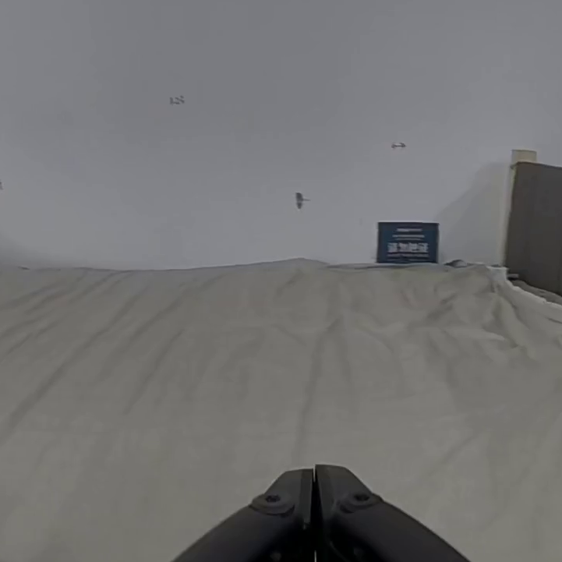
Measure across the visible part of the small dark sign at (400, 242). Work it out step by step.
Real span ~ 17.8 cm
Opposite edges: (377, 242), (437, 242)
Span in pixels = 437 - 377 = 60 px
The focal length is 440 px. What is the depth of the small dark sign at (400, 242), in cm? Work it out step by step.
Depth = focal length * real span / span in pixels = 440 * 17.8 / 60 = 130.5 cm
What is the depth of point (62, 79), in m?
1.07
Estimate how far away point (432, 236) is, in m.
1.26
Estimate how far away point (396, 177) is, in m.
1.20
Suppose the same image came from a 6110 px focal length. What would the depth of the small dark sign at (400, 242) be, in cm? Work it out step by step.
Depth = focal length * real span / span in pixels = 6110 * 17.8 / 60 = 1812.6 cm
